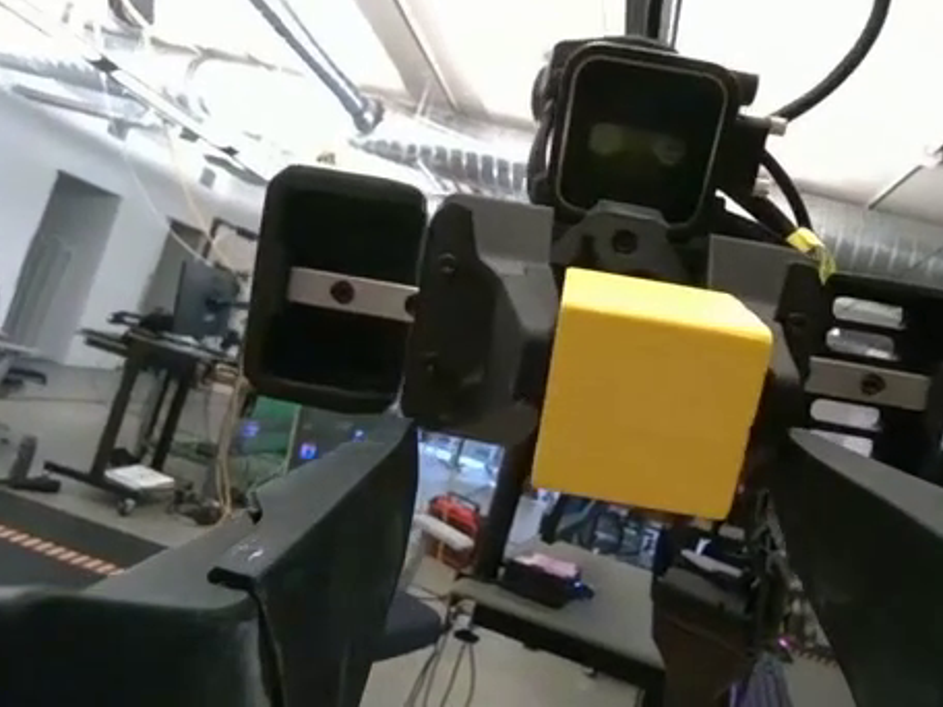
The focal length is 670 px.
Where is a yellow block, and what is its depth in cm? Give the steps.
Location: (664, 346)
Edges: (636, 504), (672, 286)
Size in the image = sqrt((672 - 636)^2 + (504 - 286)^2) = 221 px
Real size ≈ 3.3 cm
Depth = focal length * real size / size in the image = 670 * 3.3 / 221 = 10.0 cm
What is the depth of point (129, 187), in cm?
399.7
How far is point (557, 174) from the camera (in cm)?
19.7
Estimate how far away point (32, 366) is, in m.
3.63
